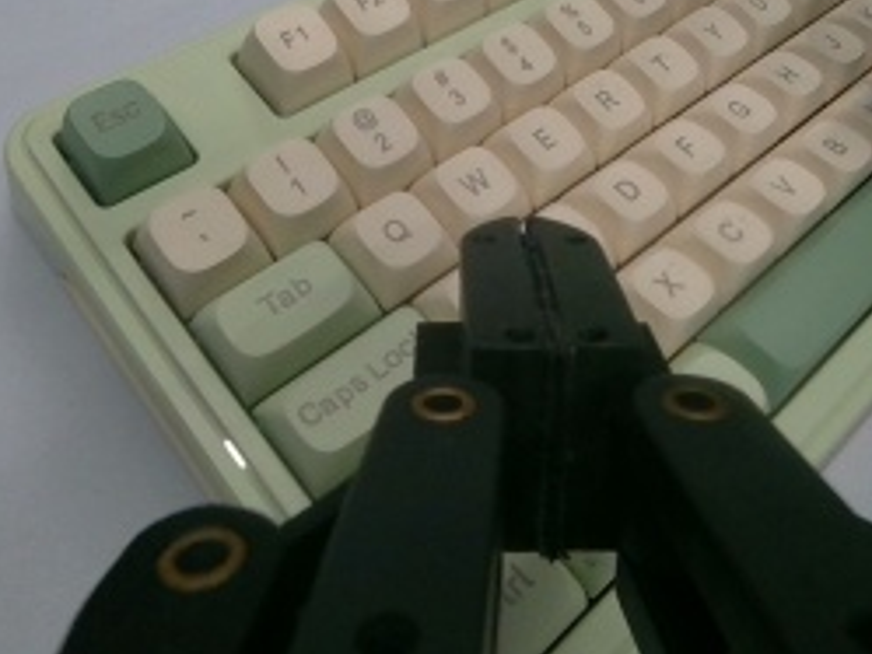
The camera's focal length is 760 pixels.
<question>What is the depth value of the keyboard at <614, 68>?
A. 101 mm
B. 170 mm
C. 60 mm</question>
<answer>B.</answer>
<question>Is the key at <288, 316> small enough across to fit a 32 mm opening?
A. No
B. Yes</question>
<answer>B.</answer>
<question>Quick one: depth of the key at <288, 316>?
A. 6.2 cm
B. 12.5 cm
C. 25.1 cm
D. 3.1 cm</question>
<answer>B.</answer>
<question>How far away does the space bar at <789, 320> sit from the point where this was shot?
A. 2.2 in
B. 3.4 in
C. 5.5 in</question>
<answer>C.</answer>
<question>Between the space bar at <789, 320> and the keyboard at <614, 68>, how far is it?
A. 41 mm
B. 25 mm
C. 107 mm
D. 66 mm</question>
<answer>D.</answer>
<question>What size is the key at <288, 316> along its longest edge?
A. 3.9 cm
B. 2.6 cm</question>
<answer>B.</answer>
